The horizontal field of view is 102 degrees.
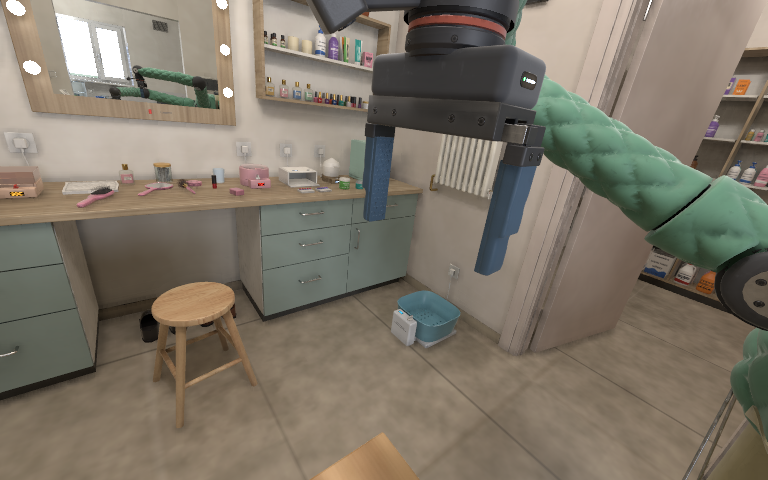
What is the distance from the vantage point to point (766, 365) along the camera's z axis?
548mm

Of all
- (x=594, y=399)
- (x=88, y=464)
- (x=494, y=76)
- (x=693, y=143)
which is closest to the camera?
(x=494, y=76)

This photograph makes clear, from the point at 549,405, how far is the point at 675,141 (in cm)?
152.1

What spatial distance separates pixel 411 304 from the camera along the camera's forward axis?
6.833 ft

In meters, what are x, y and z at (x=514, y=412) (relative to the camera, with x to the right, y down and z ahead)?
(0.617, 0.816, 1.476)

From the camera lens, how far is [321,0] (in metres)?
0.151

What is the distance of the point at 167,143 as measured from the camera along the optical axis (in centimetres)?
164.5

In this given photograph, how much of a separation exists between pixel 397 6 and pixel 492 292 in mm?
1914

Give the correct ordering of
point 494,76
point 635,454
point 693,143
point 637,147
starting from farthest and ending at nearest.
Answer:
point 693,143, point 635,454, point 637,147, point 494,76

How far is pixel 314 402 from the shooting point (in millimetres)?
1407

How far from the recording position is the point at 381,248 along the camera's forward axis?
2187mm

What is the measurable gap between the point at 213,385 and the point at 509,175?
166.8cm

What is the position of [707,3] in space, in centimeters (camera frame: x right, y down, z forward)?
(139.3, -101.9, 134.4)

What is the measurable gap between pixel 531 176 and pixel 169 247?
83.36 inches

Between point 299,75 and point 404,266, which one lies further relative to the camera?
point 404,266

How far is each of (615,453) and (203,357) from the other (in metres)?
1.946

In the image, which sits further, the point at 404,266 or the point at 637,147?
the point at 404,266

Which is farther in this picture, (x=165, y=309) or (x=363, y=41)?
(x=363, y=41)

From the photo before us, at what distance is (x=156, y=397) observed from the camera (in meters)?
1.343

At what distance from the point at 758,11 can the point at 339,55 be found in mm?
2168

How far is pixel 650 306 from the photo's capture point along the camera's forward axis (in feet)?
8.568

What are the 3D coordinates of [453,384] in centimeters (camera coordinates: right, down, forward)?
(35.5, 73.8, 159.3)

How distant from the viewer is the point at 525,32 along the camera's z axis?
5.061 feet
